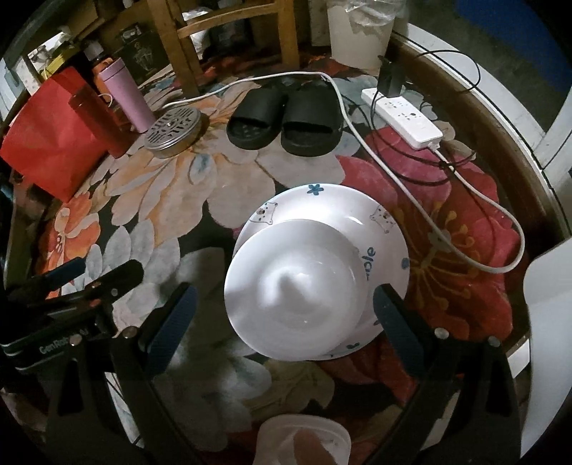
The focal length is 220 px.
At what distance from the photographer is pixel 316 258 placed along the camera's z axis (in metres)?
0.189

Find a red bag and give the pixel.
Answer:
[47, 143]

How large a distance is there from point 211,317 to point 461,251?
0.374m

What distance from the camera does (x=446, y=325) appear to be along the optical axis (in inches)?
8.24

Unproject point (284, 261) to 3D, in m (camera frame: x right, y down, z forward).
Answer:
(0.001, 0.031, 0.199)

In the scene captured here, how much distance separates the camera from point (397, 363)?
0.667ft

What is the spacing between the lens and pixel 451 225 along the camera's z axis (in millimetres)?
270

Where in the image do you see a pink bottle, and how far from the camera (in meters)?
(127,95), 0.347 meters

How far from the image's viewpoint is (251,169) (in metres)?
0.350

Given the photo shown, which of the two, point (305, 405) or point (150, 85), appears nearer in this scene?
point (305, 405)

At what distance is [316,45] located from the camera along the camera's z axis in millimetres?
554

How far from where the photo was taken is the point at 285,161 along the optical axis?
349 millimetres

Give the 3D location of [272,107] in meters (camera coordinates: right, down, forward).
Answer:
(-0.017, -0.214, 0.349)

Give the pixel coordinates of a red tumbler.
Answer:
[97,118]

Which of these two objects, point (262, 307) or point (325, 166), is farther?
point (325, 166)

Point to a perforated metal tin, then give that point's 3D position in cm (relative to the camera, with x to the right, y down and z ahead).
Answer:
(173,131), at (-21.8, -19.5, 37.3)

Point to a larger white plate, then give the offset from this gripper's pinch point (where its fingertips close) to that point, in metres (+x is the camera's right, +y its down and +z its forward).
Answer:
(386, 229), offset (0.115, -0.035, 0.097)

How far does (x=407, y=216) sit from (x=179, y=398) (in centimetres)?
41.8

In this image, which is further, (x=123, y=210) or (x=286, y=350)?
(x=123, y=210)

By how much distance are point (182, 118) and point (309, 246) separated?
400mm

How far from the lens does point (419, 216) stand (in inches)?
11.10

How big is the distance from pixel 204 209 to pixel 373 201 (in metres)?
0.244

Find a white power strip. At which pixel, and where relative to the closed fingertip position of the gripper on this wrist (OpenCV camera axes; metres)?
(402,116), offset (0.231, -0.251, 0.210)
